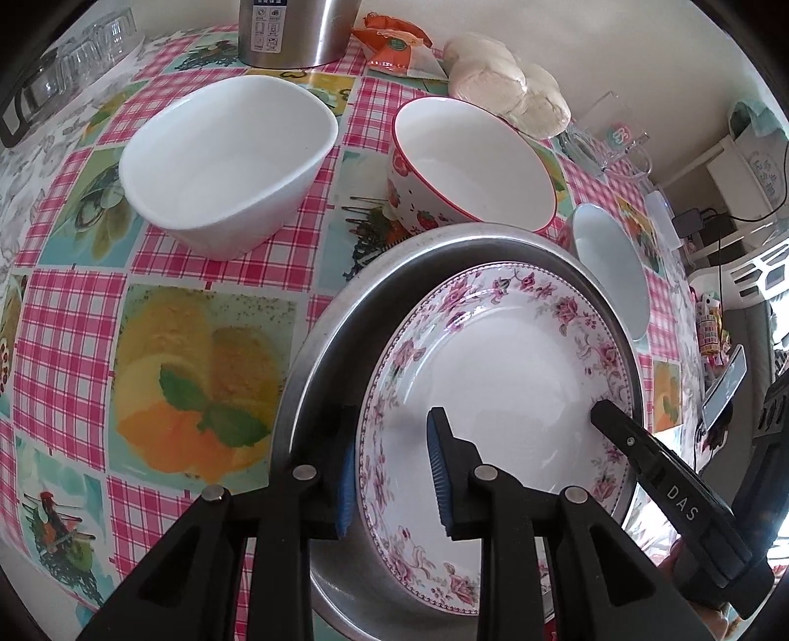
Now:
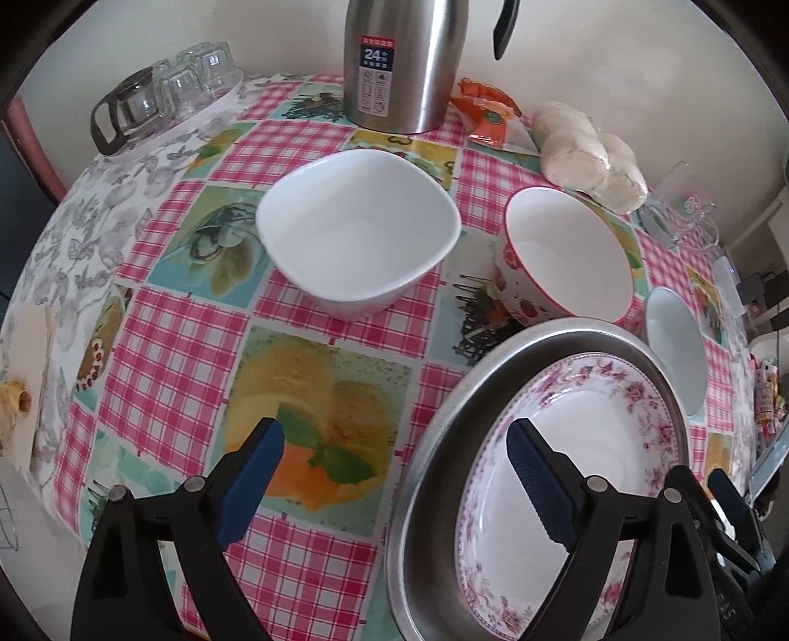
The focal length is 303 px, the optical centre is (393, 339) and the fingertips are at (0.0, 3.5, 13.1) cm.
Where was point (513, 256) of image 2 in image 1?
[402, 161]
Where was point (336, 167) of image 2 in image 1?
[209, 98]
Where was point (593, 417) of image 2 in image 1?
[521, 344]
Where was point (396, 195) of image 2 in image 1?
[269, 117]
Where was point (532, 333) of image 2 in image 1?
[425, 240]
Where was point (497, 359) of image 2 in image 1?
[380, 270]
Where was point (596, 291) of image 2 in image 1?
[513, 204]
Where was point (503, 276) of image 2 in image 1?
[396, 190]
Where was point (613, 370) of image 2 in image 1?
[536, 284]
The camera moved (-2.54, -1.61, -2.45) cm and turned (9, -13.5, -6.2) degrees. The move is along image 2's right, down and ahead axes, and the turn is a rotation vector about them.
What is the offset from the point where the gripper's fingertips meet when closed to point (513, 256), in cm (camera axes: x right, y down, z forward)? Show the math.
Match in image 1: (402, 161)
Lens distortion: too large to triangulate
Depth by eye ≈ 16.3 cm
Right of the camera ≈ 7.0 cm
Down from the camera ≈ -4.9 cm
Offset = (right, down, depth) - fingertips = (7.0, -4.9, 16.3) - (0.0, 3.5, 13.1) = (7.0, -8.4, 3.2) cm
If I closed now, would that point be between the fingertips? no
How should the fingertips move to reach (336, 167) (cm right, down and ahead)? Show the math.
Match in image 1: (209, 98)
Lens distortion: too large to triangulate
Depth by eye ≈ 18.0 cm
Right of the camera ≈ -3.9 cm
Down from the camera ≈ -11.7 cm
Offset = (right, down, depth) - fingertips = (-3.9, -11.7, 18.0) - (0.0, 3.5, 13.1) = (-3.9, -15.2, 4.9) cm
If I closed now, would that point be between the fingertips? no
